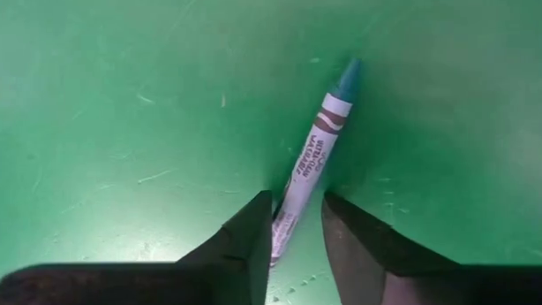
Q1. Could you work out the distance between the surface at (x=269, y=84) and the surface at (x=398, y=21)?
Options: 0.073 m | 0.229 m | 0.041 m | 0.129 m
A1. 0.041 m

Q2. How much farther off is the surface at (x=86, y=217) than the surface at (x=306, y=65)?
Options: 0.040 m | 0.026 m | 0.017 m
A2. 0.040 m

Q3. Find the distance between the surface at (x=86, y=217) and the surface at (x=515, y=142).
Options: 0.251 m | 0.072 m | 0.165 m | 0.109 m
A3. 0.165 m

Q4. Is it more than 0.2 m from the camera to the surface at (x=155, y=98)?
Options: Yes | No
A4. No

Q5. From this vantage point, how far off is the surface at (x=515, y=142)?
Options: 0.170 m | 0.084 m
A5. 0.084 m

